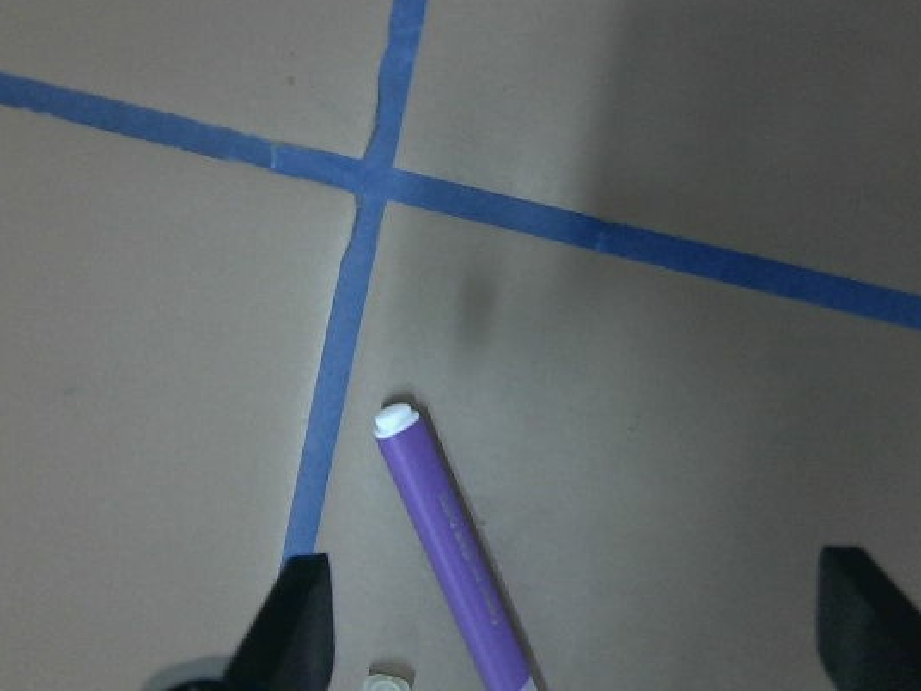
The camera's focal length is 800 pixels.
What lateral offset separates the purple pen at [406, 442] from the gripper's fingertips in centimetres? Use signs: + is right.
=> -4.4
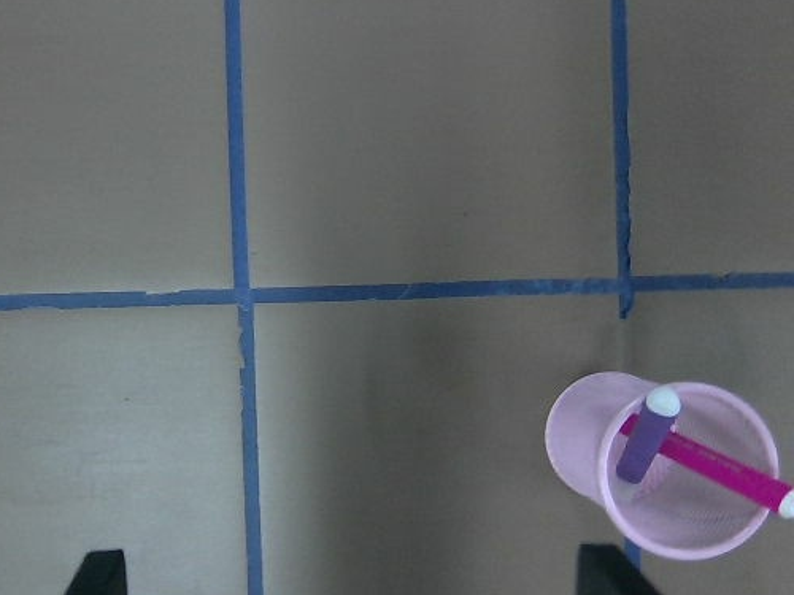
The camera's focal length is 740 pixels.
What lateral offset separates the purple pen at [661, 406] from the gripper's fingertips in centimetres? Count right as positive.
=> +16.3
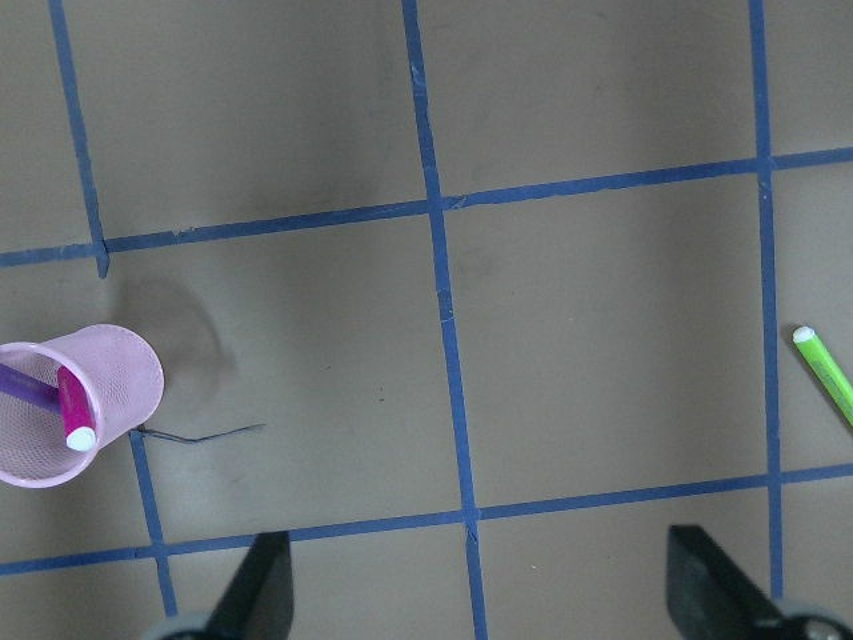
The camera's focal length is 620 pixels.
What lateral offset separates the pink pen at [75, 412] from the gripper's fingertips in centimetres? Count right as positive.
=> -22.5
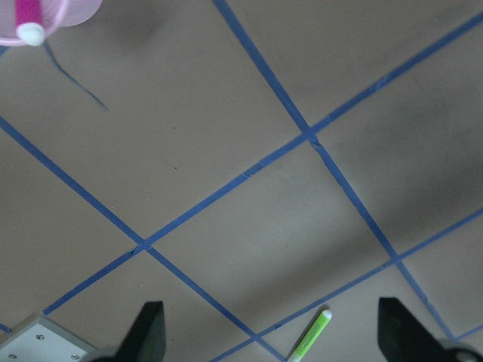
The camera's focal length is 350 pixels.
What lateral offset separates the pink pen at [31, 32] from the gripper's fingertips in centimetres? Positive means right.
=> -14.0
